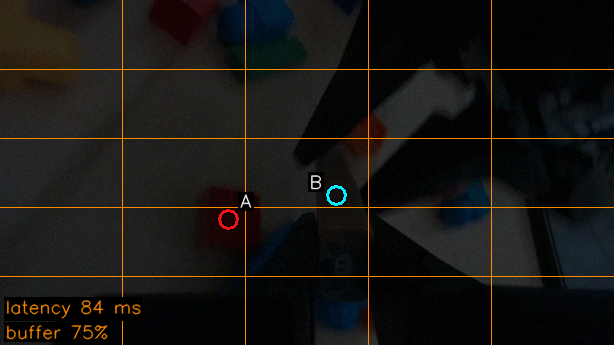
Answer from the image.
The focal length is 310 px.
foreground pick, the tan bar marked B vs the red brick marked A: the tan bar
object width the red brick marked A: 0.034 meters
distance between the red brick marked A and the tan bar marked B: 0.082 meters
